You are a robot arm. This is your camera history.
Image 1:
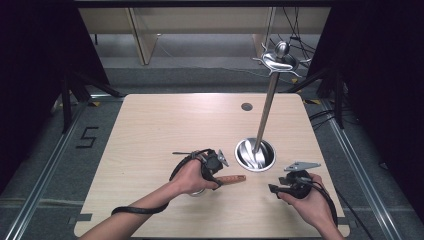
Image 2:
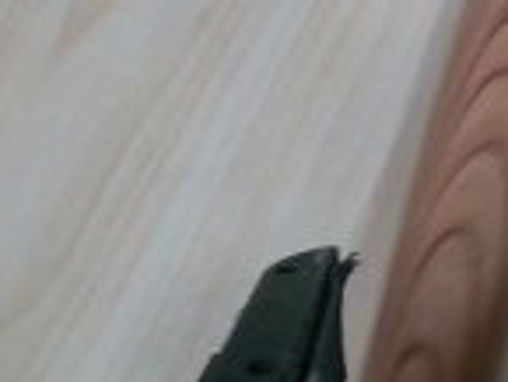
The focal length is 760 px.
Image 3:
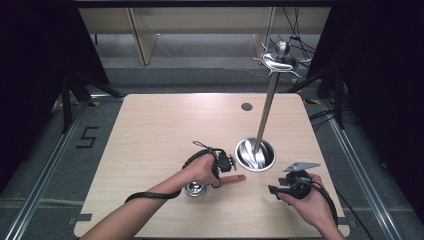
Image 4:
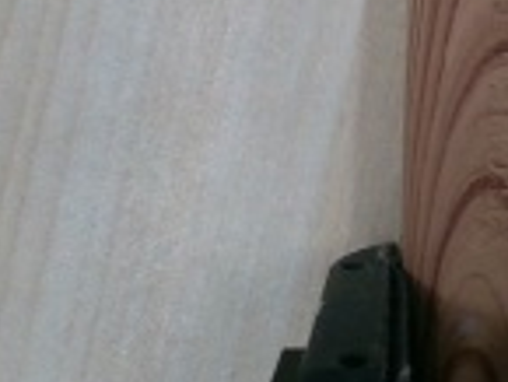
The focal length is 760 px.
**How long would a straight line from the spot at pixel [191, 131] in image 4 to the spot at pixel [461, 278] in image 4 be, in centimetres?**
approximately 5.0cm

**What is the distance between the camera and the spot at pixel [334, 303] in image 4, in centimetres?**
approximately 7.9cm

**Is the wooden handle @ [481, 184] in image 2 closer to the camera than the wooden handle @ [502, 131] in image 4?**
no

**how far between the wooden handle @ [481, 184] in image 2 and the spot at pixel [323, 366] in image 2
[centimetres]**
approximately 6.1cm

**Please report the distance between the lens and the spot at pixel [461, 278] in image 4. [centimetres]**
approximately 7.6cm

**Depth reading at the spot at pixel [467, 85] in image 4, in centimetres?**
approximately 7.5cm

